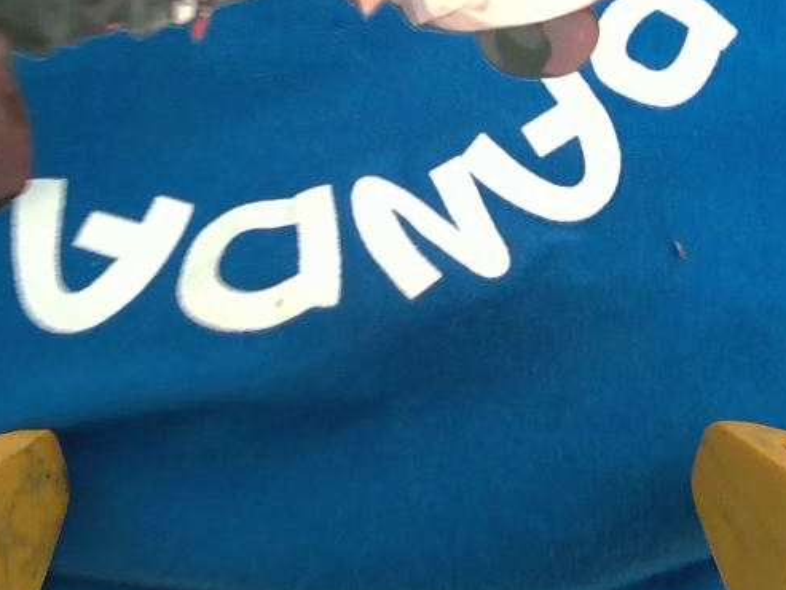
Operator: Quick sanity check: is the blue cloth seen at column 471, row 432 closer than 0.01 m to the end effector tips? Return a boolean.
Robot: false
